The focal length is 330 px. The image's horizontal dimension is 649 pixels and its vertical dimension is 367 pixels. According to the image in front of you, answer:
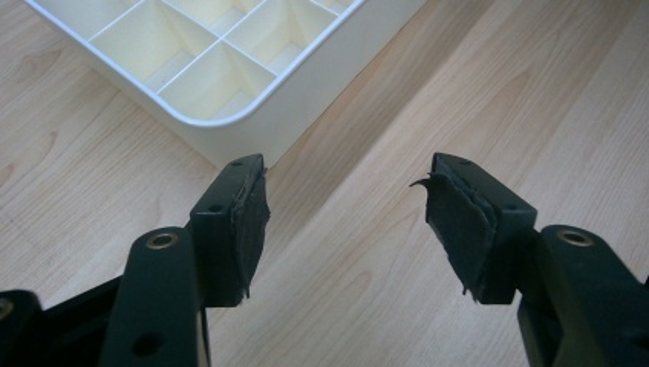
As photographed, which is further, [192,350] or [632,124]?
[632,124]

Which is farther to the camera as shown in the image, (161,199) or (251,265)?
(161,199)

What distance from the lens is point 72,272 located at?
19.4 centimetres

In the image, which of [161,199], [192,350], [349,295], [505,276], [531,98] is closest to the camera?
[192,350]

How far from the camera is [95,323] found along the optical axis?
66 millimetres

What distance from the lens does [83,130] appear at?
230mm

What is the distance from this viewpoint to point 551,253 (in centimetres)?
6.6

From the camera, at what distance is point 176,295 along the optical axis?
0.191 ft

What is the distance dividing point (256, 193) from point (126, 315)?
0.045m

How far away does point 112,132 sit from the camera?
0.230 meters

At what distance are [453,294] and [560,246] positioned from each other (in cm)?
13.2

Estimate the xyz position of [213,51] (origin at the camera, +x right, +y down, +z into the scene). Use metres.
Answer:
(-0.066, -0.079, 0.196)

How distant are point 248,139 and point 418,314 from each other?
0.131 meters

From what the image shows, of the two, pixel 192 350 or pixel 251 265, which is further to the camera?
pixel 251 265

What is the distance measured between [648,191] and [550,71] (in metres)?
0.103

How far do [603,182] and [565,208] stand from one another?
0.034 m

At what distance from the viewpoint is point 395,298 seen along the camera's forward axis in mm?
187

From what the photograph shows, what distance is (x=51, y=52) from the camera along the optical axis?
0.843 feet

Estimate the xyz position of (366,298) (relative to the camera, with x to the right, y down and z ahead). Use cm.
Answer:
(2.4, 6.5, 18.7)

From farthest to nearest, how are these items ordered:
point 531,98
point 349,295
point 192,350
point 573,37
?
point 573,37 → point 531,98 → point 349,295 → point 192,350

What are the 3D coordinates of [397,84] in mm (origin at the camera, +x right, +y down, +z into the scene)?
(53, -72, 243)

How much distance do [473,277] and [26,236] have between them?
25.1cm

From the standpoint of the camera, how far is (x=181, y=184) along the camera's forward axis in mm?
214
